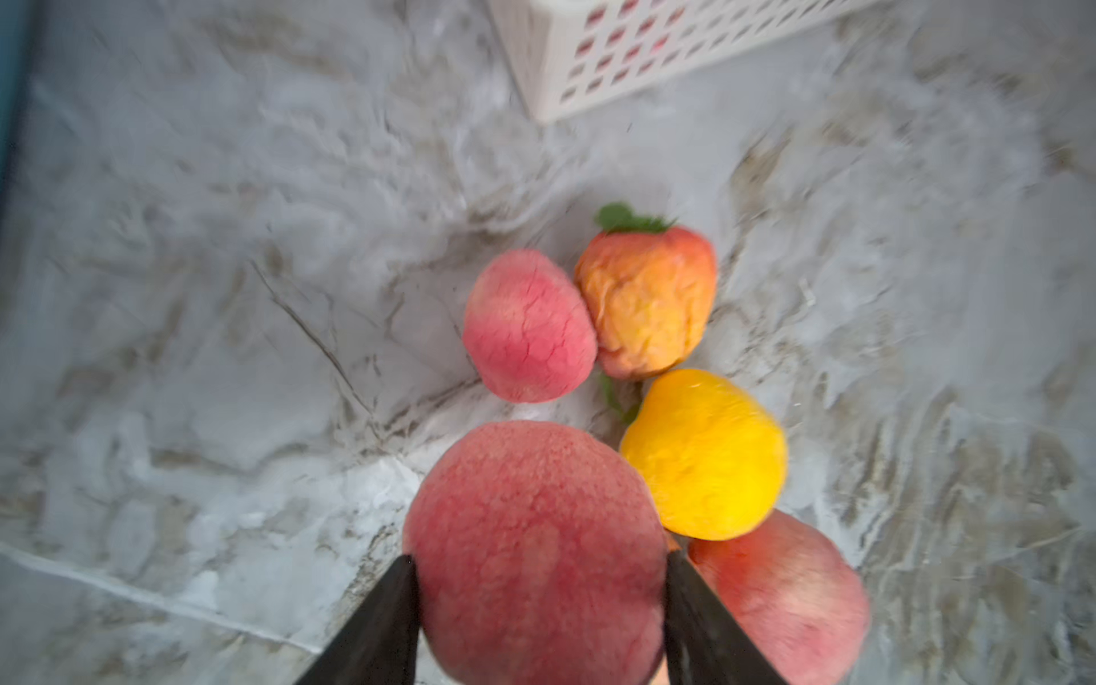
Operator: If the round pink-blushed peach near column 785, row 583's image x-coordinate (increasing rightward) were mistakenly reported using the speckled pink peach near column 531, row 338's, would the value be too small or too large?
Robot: Too small.
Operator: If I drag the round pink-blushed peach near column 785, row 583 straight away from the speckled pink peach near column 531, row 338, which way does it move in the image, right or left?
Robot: Right.
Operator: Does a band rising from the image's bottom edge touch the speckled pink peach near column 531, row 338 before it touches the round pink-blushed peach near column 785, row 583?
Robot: No.
